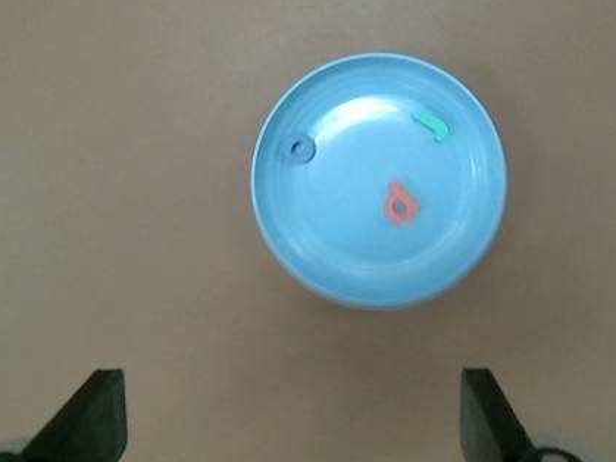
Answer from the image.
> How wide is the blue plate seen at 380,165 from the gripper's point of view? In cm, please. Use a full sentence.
The breadth of the blue plate seen at 380,165 is about 19.8 cm.
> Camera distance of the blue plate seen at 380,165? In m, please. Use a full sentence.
Relative to the camera, the blue plate seen at 380,165 sits at a depth of 0.463 m.
